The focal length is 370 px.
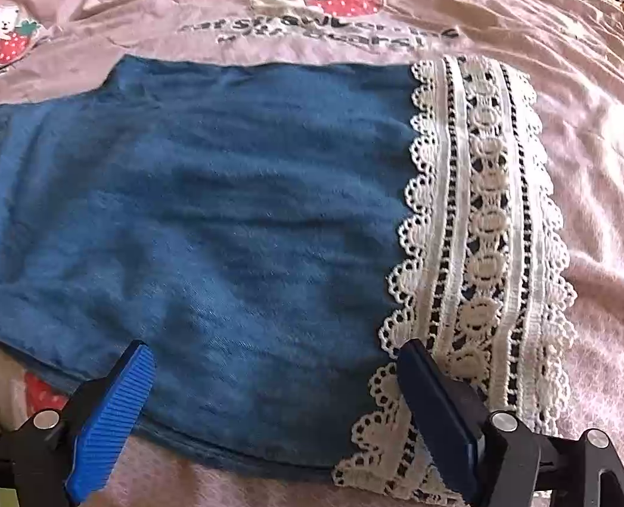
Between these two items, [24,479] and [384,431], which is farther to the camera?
[384,431]

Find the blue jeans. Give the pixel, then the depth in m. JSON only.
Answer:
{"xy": [176, 231], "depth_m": 0.151}

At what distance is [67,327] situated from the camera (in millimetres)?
137

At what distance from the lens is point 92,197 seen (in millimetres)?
167

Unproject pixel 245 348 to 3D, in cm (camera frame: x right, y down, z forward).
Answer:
(-2.3, 3.4, 12.5)

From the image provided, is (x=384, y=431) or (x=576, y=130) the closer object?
(x=384, y=431)

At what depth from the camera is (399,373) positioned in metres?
0.106

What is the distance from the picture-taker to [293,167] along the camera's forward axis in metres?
0.159

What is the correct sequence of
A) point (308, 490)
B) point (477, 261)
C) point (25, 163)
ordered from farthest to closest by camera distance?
point (25, 163) → point (477, 261) → point (308, 490)

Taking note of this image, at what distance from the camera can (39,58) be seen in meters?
0.358

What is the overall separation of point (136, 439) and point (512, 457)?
125mm

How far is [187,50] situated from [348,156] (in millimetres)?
219

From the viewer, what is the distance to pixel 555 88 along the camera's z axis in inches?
7.68

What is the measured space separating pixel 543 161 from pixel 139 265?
0.190 metres

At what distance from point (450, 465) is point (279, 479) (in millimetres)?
60

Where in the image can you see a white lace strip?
[481, 242]

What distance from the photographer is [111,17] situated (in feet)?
1.249

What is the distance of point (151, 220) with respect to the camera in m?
0.155

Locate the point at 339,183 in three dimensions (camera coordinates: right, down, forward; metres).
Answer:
(0.012, -0.030, 0.153)
